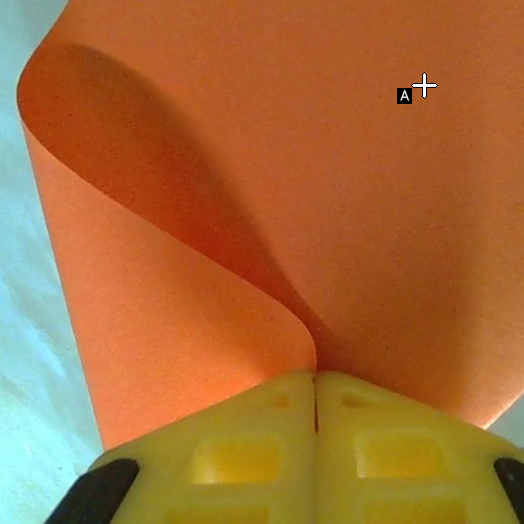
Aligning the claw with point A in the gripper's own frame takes 0.6 in to the right and 2.1 in up.
